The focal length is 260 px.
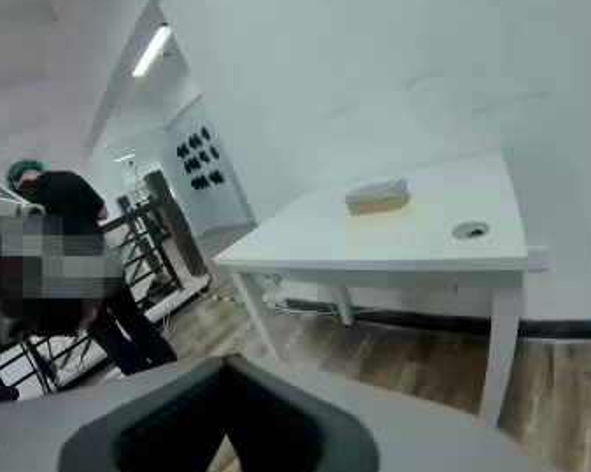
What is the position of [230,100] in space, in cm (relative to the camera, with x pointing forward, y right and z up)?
(122.7, -30.3, 69.1)

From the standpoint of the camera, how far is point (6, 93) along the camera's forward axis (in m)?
2.175

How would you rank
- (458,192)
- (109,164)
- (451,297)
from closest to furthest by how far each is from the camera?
(458,192)
(451,297)
(109,164)

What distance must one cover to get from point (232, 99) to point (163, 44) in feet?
8.359

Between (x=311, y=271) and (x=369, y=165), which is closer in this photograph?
(x=311, y=271)

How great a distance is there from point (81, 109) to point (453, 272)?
3.451 m

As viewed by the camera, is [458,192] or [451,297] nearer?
[458,192]

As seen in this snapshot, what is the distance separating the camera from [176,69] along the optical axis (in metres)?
3.461

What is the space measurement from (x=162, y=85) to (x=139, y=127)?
0.973 m

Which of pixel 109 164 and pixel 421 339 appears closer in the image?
pixel 421 339

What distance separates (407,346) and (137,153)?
4.975 m

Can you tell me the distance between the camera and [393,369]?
46.89 inches

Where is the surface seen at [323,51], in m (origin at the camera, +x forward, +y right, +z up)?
(0.892, 0.136, 0.679)

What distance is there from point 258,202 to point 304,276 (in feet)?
2.943

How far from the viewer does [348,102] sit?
95.7 centimetres

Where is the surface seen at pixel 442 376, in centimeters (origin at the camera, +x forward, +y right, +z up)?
(105.2, 65.1, -58.4)

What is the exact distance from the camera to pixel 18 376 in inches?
49.22

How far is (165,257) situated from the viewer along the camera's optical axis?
2.114 m

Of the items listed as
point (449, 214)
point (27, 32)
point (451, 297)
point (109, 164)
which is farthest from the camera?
point (109, 164)

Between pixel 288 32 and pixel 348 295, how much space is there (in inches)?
52.54

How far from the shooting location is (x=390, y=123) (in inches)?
36.14

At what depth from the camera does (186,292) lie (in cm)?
231.5

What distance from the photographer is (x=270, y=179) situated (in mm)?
1350
